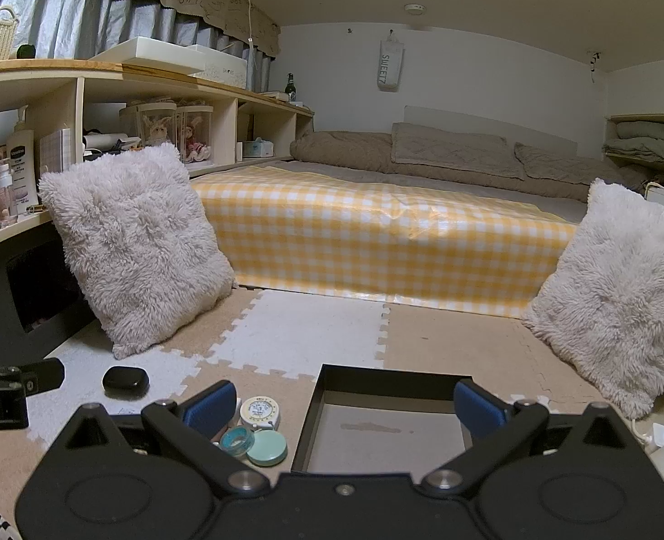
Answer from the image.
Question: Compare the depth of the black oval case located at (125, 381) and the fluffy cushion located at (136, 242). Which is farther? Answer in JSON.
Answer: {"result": "fluffy cushion"}

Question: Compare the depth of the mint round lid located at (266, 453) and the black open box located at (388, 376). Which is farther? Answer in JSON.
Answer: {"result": "black open box"}

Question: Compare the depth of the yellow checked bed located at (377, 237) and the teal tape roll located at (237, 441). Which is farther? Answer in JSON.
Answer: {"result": "yellow checked bed"}

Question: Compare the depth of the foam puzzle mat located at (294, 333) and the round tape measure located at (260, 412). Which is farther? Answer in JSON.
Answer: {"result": "foam puzzle mat"}

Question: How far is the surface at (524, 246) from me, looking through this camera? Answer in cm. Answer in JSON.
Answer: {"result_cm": 61.4}

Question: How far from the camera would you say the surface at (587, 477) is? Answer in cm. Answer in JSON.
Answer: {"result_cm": 4.1}

